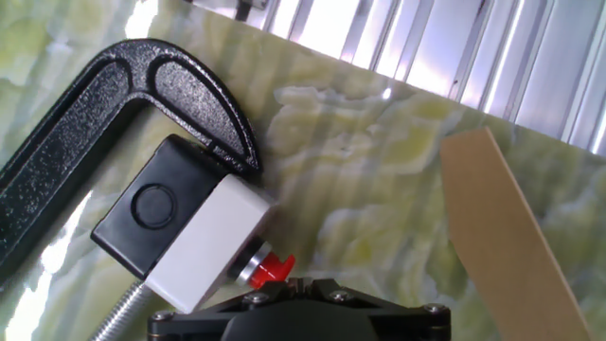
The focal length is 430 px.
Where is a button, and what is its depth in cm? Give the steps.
Location: (154, 199)
Edge pixels: (153, 185), (153, 228)
Size in pixels = 228 - 185 = 43 px
True size ≈ 2.3 cm
Distance = focal length × true size / size in pixels = 430 × 2.3 / 43 = 23.0 cm
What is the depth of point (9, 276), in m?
0.293
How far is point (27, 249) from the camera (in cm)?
28.8
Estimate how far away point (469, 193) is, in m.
0.264
